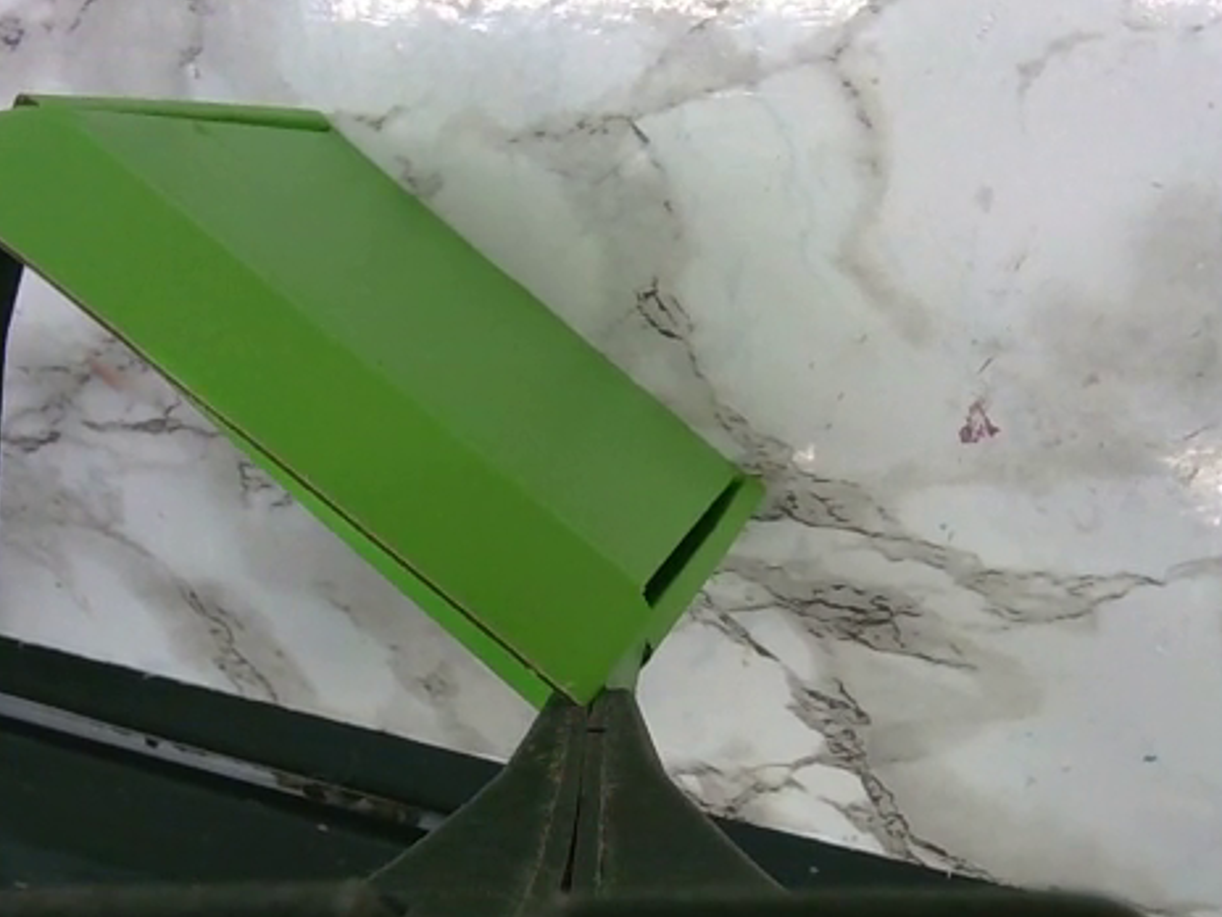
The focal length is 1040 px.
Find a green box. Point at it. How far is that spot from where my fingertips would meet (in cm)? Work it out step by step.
Where the fingertips would meet: pixel (594, 717), depth ≈ 14.9 cm
Green box: pixel (475, 449), depth ≈ 15.9 cm
Ahead = object depth - fingertip depth = 15.9 - 14.9 = 1.0 cm
Right of the fingertips ≈ -1.9 cm
Down from the fingertips ≈ -4.0 cm
Distance = √(ahead² + right² + down²) = √(1.0² + (-1.9)² + (-4.0)²) = 4.5 cm
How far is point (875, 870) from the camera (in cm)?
25.4
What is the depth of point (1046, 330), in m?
0.196
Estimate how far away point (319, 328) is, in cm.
15.6
